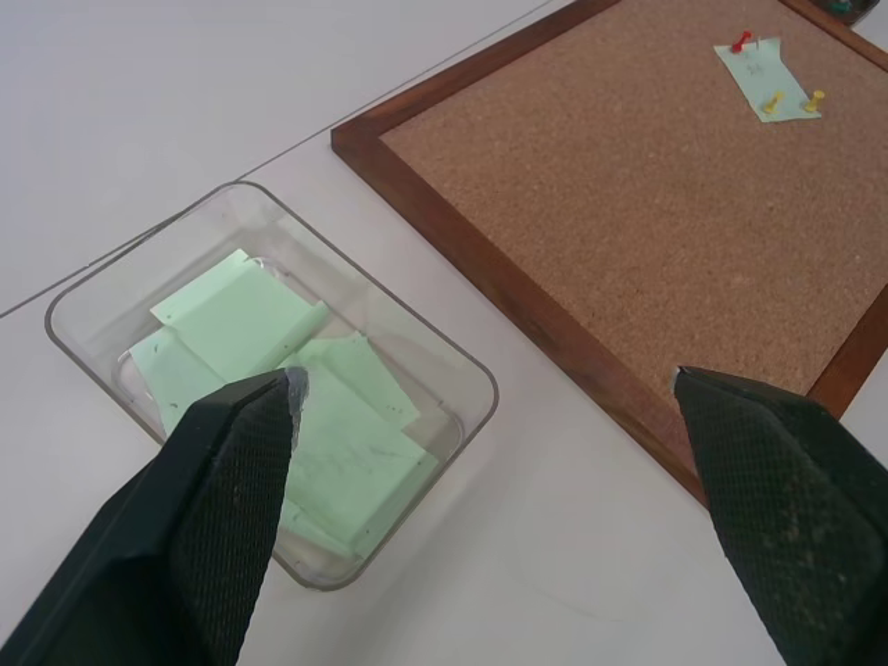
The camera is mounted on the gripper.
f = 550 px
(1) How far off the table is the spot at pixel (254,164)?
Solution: 0.0 cm
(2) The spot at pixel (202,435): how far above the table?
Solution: 16.7 cm
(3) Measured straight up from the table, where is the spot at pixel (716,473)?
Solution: 16.0 cm
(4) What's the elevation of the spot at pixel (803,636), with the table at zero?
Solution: 17.3 cm
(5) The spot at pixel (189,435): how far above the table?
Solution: 16.7 cm
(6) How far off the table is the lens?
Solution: 24.2 cm
